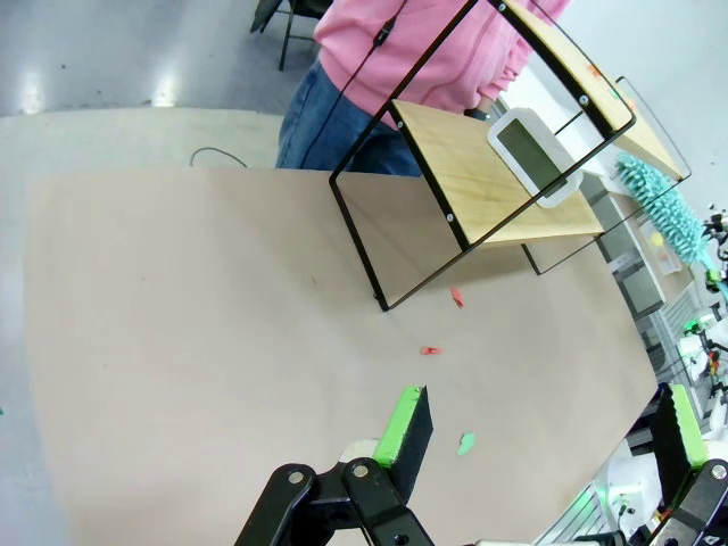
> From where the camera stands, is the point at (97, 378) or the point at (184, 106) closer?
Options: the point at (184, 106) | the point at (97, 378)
the point at (97, 378)
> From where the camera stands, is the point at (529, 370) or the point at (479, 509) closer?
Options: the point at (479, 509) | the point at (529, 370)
the point at (479, 509)
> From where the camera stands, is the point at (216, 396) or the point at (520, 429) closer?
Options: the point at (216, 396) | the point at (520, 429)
the point at (216, 396)
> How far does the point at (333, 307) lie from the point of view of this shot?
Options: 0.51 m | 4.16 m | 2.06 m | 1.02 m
0.51 m
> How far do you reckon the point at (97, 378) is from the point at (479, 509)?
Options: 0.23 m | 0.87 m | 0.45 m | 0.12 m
0.45 m
